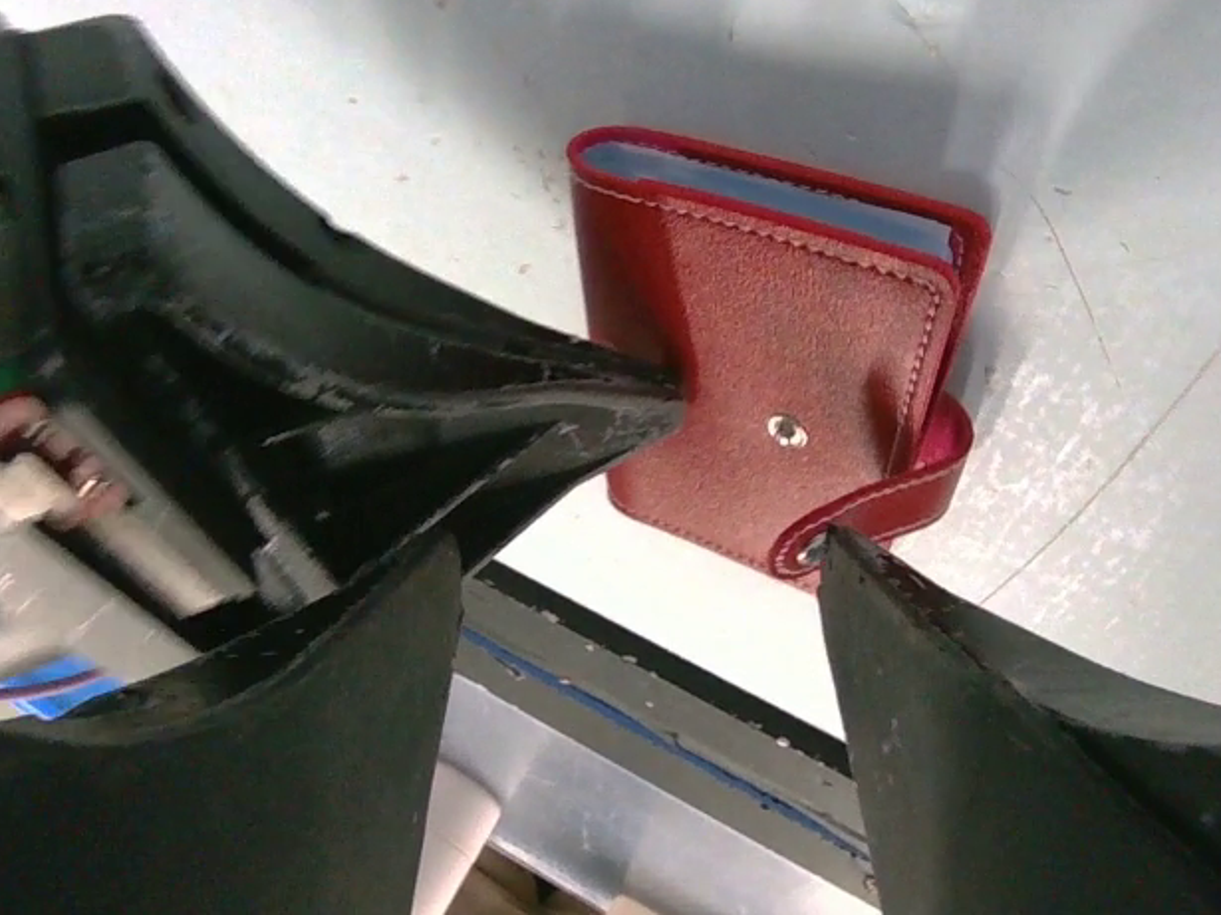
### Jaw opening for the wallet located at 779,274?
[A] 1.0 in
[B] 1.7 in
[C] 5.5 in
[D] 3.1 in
D

